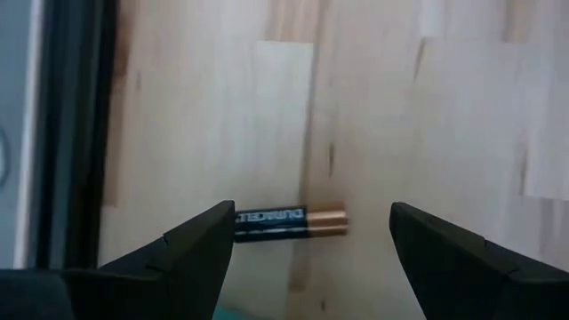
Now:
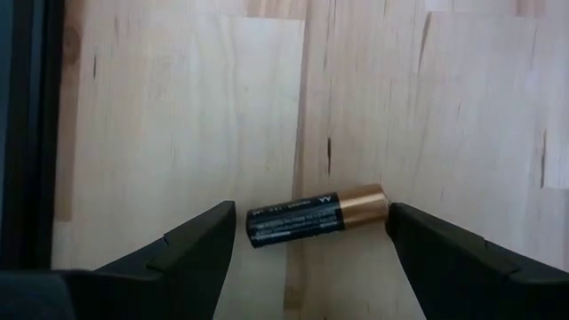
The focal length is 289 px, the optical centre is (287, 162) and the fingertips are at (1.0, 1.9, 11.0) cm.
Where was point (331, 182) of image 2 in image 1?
[332, 182]
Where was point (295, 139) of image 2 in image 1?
[303, 145]
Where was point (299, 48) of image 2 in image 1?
[308, 67]
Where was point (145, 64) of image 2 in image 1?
[180, 79]
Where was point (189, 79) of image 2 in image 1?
[216, 92]
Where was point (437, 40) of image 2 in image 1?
[430, 61]
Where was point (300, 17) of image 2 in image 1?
[311, 40]
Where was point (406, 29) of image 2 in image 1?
[402, 52]
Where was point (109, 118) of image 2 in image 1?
[150, 122]
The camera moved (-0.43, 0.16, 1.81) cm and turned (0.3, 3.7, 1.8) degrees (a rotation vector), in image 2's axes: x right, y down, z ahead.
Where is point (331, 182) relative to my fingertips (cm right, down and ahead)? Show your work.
In image 1: (332, 182)
Lens distortion: small
Corrected for the turn = (332, 182) rotated by (-0.3, -3.7, -1.8) degrees = (314, 182)
Shift in x = 314 − 331 = -17 px
Pixels from centre = 314 − 287 = 27 px
Depth = (focal length × move right − pixels from centre × move ahead) ÷ shift = (289 × (-0.43) − 27 × 1.81) ÷ (-17) = (-124.27 − 48.87) ÷ (-17) = -173.14 ÷ (-17) = 10.2 cm
Right of the camera = (x − centre x) × depth ÷ focal length = (331 − 287) × 10.2 ÷ 289 = 1.6 cm
Down from the camera = (y − centre y) × depth ÷ focal length = (182 − 162) × 10.2 ÷ 289 = 0.7 cm
From the fingertips = (right, down, depth) − fingertips = (1.6, 0.7, 10.2) − (1.0, 1.9, 11.0) = (0.6, -1.2, -0.8) cm
Between the fingers? maybe
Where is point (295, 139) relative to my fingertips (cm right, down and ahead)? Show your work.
In image 1: (303, 145)
Lens distortion: small
Corrected for the turn = (303, 145) rotated by (-0.3, -3.7, -1.8) degrees = (284, 146)
Shift in x = 284 − 295 = -11 px
Pixels from centre = 284 − 287 = -3 px
Depth = (focal length × move right − pixels from centre × move ahead) ÷ shift = (289 × (-0.43) − (-3) × 1.81) ÷ (-11) = (-124.27 − (-5.43)) ÷ (-11) = -118.84 ÷ (-11) = 10.8 cm
Right of the camera = (x − centre x) × depth ÷ focal length = (295 − 287) × 10.8 ÷ 289 = 0.3 cm
Down from the camera = (y − centre y) × depth ÷ focal length = (139 − 162) × 10.8 ÷ 289 = -0.9 cm
From the fingertips = (right, down, depth) − fingertips = (0.3, -0.9, 10.8) − (1.0, 1.9, 11.0) = (-0.7, -2.8, -0.2) cm
Between the fingers? no
